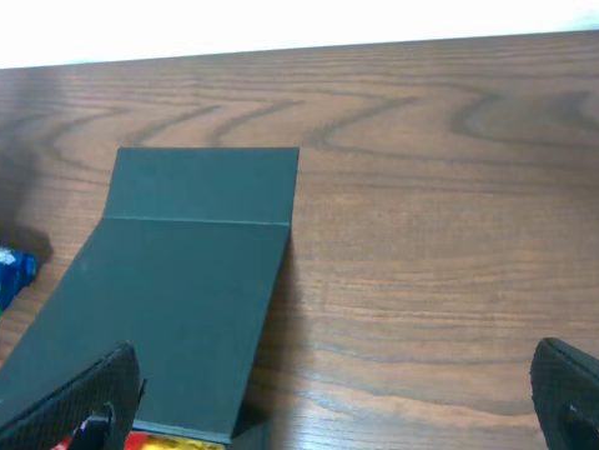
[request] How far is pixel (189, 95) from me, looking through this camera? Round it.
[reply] I'd say 44 cm.
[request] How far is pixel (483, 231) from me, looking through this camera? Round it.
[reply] I'd say 33 cm.
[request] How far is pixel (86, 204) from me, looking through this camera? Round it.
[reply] I'd say 44 cm.
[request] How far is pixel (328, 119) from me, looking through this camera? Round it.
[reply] I'd say 40 cm.
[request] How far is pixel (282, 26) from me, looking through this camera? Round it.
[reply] I'd say 41 cm.
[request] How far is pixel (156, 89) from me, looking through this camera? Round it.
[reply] I'd say 46 cm.
